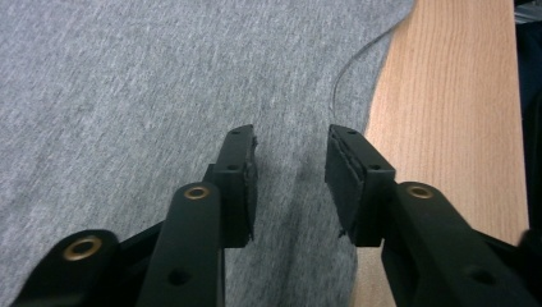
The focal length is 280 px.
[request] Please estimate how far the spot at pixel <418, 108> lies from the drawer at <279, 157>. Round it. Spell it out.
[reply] not in frame
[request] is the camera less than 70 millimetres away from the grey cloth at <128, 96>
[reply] no
